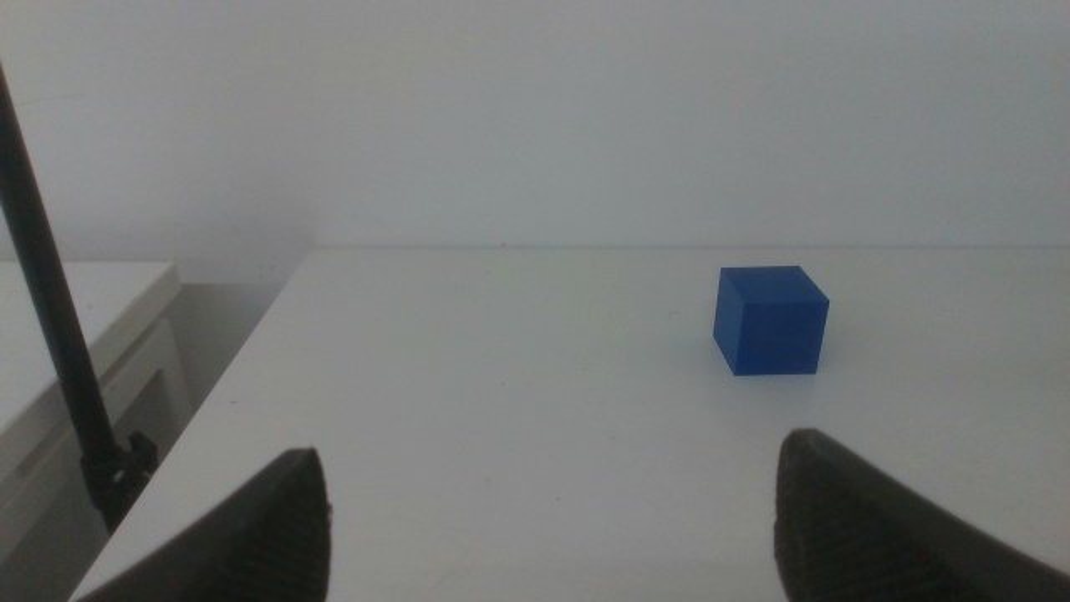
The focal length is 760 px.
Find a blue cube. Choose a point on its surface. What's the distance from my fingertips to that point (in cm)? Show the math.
Where the fingertips would meet: pixel (559, 498), depth ~ 11.9 cm
Blue cube: pixel (771, 300), depth ~ 44.4 cm
Forward = object depth - fingertip depth = 44.4 - 11.9 = 32.5 cm
Right of the fingertips ~ 13.5 cm
Down from the fingertips ~ -3.2 cm
Total distance = sqrt(forward**2 + right**2 + down**2) = sqrt(32.5**2 + 13.5**2 + (-3.2)**2) = 35.3 cm
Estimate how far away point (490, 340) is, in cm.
51.3
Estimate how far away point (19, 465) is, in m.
0.42
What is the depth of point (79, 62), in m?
0.59
